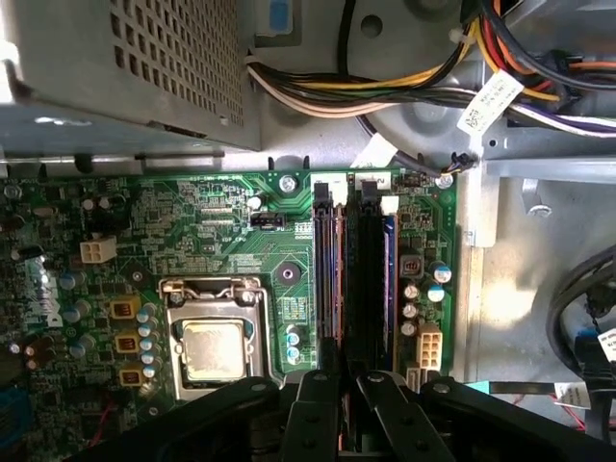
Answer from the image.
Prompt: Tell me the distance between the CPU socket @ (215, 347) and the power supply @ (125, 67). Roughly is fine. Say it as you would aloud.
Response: One hundred fifty-seven millimetres

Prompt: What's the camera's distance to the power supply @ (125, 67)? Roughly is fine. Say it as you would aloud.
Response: Fifty-six millimetres

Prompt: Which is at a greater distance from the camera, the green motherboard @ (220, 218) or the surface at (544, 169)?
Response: The green motherboard @ (220, 218)

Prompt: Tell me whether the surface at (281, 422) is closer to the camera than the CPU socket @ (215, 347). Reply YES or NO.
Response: YES

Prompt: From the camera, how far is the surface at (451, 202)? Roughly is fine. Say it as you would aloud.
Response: One hundred seventy-nine millimetres

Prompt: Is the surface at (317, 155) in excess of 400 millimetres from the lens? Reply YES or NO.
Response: NO

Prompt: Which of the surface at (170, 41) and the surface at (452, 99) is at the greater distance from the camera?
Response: The surface at (452, 99)

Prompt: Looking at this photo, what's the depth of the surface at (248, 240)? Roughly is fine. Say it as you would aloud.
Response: One hundred eighty-four millimetres

